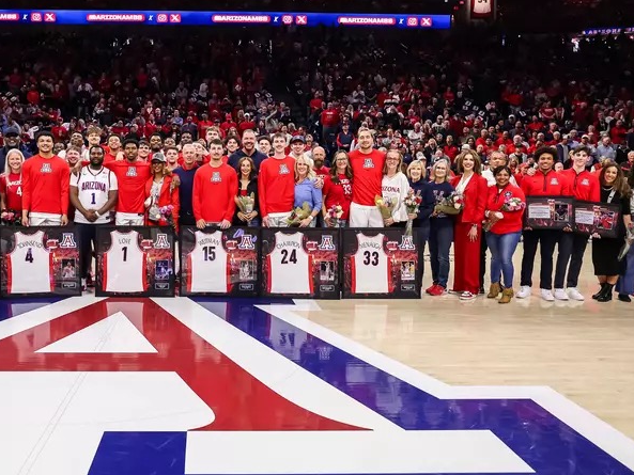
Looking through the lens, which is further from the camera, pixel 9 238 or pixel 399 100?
pixel 399 100

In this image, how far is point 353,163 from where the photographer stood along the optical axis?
8.89 m

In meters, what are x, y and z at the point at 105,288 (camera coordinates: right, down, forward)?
(-2.54, 0.62, 7.97)

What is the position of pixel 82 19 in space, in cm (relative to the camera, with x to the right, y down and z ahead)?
(-872, -814, 2450)

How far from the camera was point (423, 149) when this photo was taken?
18388mm

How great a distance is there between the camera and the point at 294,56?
992 inches

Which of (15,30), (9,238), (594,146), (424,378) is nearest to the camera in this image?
(424,378)

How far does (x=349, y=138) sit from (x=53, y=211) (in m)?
11.4

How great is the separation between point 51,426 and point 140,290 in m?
4.02

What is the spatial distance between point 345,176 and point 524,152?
1047cm

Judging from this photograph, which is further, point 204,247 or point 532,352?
point 204,247

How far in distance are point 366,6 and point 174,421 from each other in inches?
975

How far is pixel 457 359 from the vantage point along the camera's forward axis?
6012mm

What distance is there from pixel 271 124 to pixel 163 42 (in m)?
7.01

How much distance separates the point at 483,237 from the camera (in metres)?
9.05

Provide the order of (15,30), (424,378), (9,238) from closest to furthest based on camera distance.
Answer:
(424,378), (9,238), (15,30)

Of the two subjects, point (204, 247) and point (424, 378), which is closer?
point (424, 378)

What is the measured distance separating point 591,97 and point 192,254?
67.8 feet

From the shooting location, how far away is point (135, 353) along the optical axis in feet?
18.7

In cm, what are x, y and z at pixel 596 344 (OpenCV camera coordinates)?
(255, 99, 672)

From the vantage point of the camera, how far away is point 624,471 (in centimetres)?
397

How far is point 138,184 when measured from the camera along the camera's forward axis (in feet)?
26.8

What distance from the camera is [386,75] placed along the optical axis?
82.3ft
